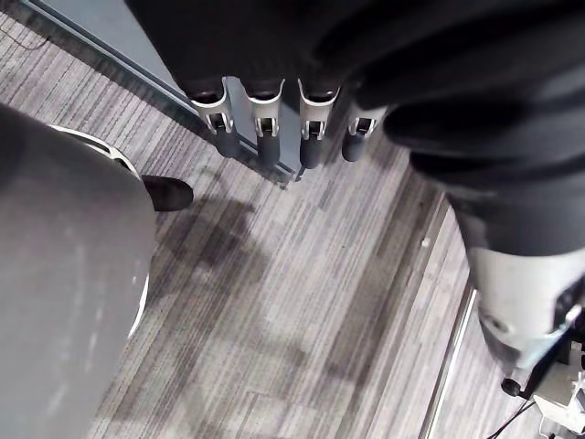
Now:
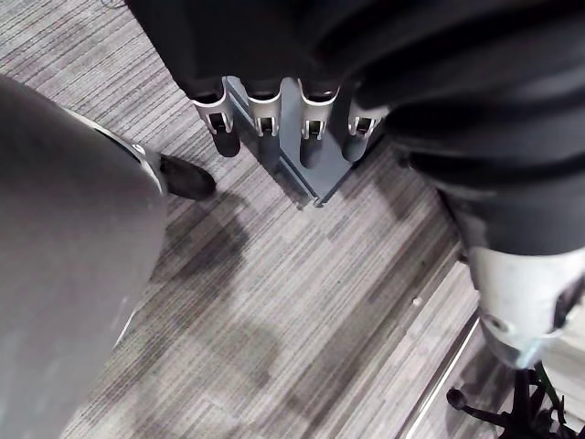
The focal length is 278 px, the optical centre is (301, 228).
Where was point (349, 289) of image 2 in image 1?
[355, 250]
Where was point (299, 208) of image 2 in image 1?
[282, 187]
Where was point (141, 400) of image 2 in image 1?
[189, 409]
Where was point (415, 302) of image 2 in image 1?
[424, 243]
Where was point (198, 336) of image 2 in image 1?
[224, 336]
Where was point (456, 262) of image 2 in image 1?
hidden
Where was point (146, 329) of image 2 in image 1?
[173, 344]
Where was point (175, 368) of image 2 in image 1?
[212, 371]
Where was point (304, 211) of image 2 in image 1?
[288, 189]
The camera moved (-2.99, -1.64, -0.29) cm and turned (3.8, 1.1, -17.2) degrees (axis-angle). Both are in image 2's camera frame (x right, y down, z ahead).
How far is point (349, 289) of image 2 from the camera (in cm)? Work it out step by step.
Same point in image 1: (355, 250)
Lens distortion: small
With the camera's turn undone = (355, 250) rotated by (-3.8, -1.1, 17.2) degrees = (338, 283)
Parallax in x = 338 - 349 = -11 px
Pixels from centre = 338 - 301 = 37 px
Depth = (focal length * move right - pixels from centre * move ahead) / parallax = (278 * (-2.99) - 37 * (-0.29)) / (-11) = (-831.22 - (-10.73)) / (-11) = -820.49 / (-11) = 74.6 cm
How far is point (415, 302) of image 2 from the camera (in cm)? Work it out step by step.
Same point in image 1: (424, 243)
Lens distortion: small
With the camera's turn undone = (424, 243) rotated by (-3.8, -1.1, 17.2) degrees = (406, 296)
Parallax in x = 406 - 415 = -9 px, too small to triangulate
Estimated depth ≈ 86.3 cm
